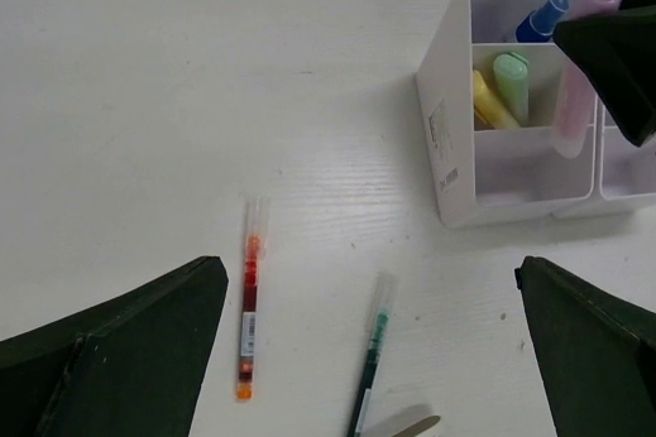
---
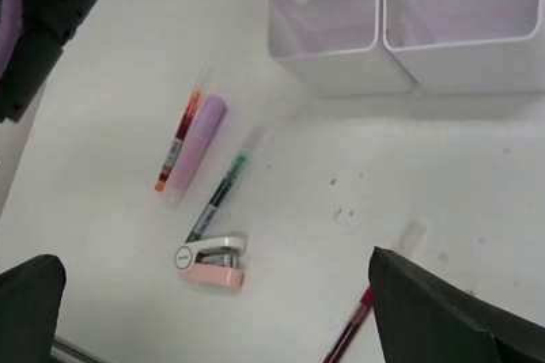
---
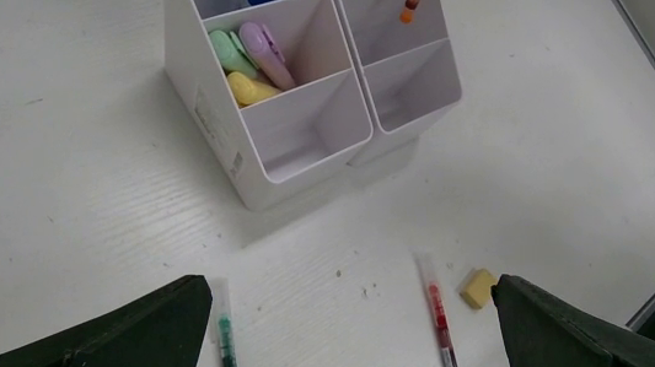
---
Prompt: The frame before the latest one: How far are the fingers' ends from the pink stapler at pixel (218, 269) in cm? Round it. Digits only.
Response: 30

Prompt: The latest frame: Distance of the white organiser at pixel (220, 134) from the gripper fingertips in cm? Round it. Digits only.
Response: 24

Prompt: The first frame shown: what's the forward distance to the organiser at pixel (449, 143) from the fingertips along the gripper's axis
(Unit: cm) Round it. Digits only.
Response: 18

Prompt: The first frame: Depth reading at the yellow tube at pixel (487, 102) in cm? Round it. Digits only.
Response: 33

